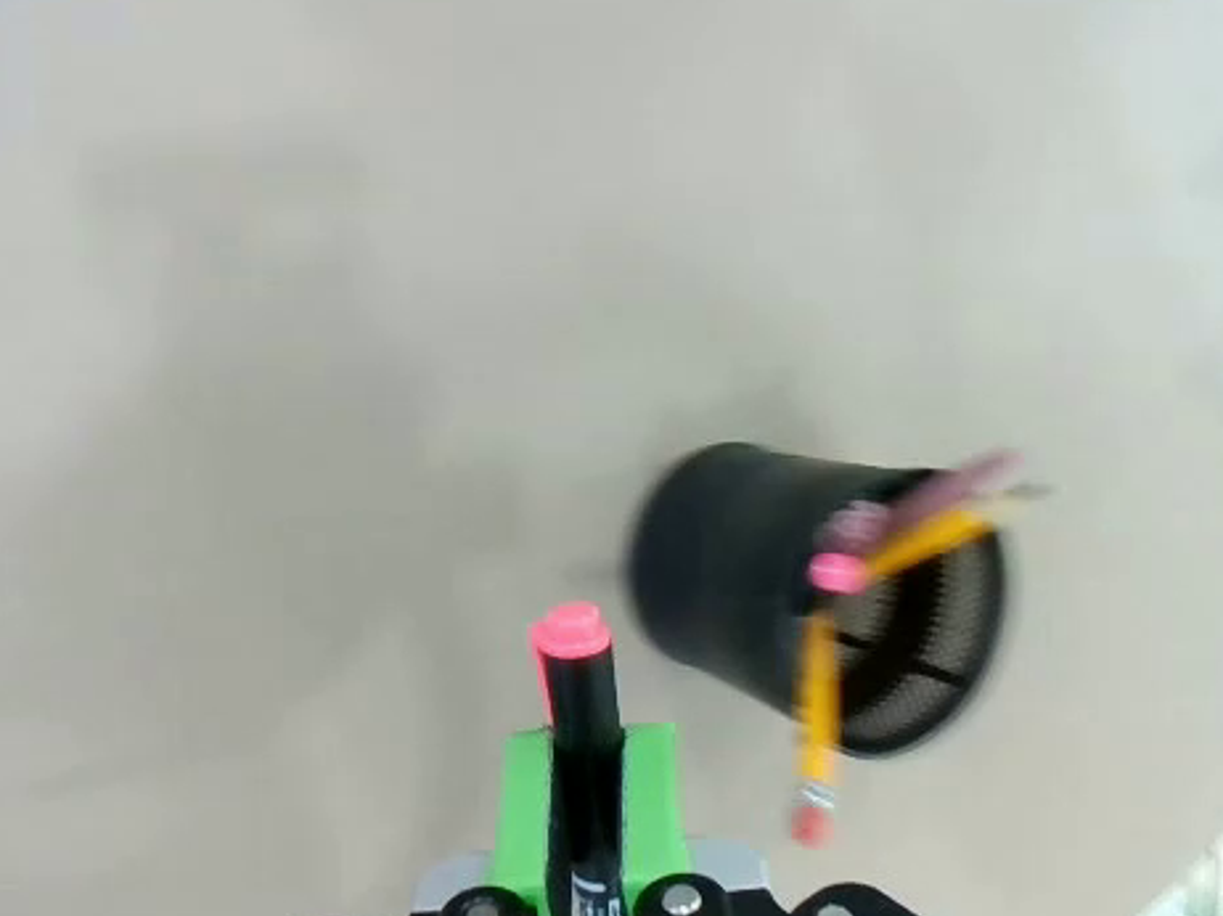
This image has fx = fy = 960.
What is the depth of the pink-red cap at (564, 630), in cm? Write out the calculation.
Physical span ≈ 1.2 cm
Edge pixels: (530, 630), (610, 630)
Apparent span = 610 - 530 = 80 px
Distance from the camera = focal length · physical span / apparent span = 960 · 1.2 / 80 = 14.4 cm
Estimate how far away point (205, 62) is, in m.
0.248
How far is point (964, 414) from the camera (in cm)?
37.5
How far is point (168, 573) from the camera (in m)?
0.271
